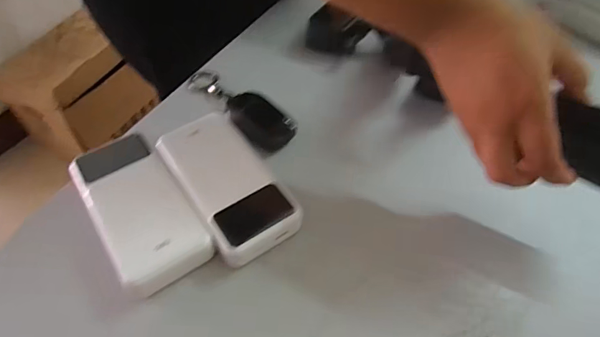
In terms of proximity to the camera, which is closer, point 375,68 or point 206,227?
point 206,227

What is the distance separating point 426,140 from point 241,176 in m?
0.18

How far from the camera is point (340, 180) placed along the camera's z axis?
14.86 inches

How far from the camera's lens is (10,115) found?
4.209ft

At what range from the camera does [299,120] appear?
402mm

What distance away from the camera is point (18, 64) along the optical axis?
1.23 m

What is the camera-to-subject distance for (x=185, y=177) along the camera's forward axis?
13.22 inches

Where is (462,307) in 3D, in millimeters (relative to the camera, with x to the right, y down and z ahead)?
(121, 103, 300)

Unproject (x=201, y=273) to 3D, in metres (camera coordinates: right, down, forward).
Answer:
(-0.076, 0.081, 0.310)

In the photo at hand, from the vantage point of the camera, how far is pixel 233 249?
0.30 meters

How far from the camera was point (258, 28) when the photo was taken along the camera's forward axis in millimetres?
507

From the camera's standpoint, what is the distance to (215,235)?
1.002 feet

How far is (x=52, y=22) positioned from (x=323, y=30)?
1.14m

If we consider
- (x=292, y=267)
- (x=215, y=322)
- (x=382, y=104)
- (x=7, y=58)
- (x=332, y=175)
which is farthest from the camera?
(x=7, y=58)

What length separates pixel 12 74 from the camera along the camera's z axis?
1224 mm

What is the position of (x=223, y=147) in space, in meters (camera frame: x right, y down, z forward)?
(-0.069, -0.019, 0.363)

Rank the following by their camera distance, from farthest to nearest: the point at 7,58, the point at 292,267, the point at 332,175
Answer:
the point at 7,58 → the point at 332,175 → the point at 292,267

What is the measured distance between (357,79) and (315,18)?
0.10 metres

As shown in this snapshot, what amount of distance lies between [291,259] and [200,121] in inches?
6.13

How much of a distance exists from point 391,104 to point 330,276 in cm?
19.7

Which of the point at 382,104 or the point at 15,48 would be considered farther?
the point at 15,48

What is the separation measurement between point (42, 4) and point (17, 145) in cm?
48.1

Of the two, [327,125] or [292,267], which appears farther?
[327,125]
